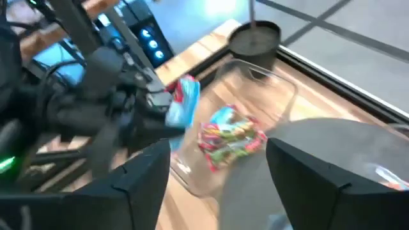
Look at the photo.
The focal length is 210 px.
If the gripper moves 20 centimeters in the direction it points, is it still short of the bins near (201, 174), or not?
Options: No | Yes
Yes

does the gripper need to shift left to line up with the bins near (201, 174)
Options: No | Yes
Yes

